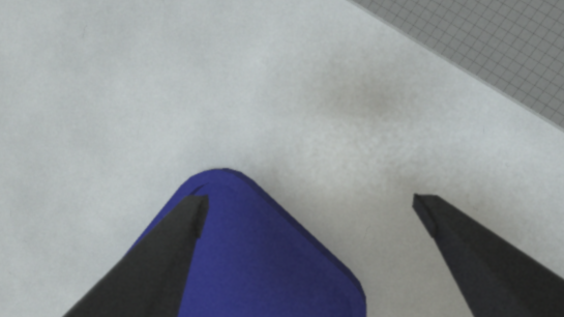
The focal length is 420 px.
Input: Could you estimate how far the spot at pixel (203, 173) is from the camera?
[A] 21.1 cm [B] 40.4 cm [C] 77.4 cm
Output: A
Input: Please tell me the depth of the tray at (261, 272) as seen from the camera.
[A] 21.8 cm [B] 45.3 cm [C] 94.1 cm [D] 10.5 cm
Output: A
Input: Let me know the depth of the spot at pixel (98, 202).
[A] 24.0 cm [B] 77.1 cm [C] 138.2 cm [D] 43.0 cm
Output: A
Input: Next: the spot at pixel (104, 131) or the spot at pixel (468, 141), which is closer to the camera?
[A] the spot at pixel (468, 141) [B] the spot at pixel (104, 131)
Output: A
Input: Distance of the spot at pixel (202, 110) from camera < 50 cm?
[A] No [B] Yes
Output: B
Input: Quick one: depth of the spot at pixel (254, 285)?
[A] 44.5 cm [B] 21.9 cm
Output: B
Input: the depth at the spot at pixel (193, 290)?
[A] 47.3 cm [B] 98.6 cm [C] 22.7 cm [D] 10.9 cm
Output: C
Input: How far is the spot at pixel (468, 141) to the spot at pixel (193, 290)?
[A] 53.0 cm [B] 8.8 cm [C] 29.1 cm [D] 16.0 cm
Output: D
